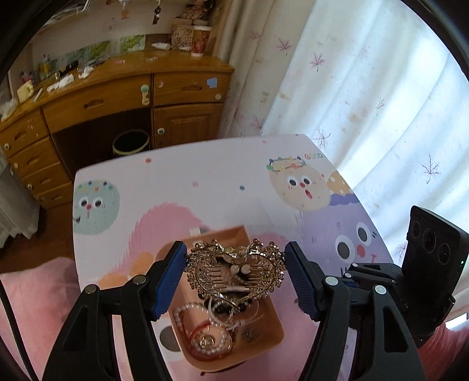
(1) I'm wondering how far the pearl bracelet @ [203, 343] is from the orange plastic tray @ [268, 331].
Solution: 93 mm
